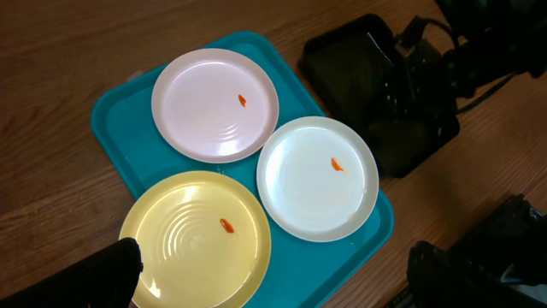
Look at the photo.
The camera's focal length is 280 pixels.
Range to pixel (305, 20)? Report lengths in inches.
I'd say 20.7 inches.
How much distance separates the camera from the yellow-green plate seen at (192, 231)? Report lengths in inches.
Looks like 14.4 inches.
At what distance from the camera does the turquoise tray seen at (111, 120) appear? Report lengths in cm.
39.1 centimetres, roughly.
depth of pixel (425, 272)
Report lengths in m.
Roughly 0.086 metres from the viewpoint.
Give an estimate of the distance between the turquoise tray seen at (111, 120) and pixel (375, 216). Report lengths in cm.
roughly 42.2 centimetres
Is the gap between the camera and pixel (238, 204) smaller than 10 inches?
no
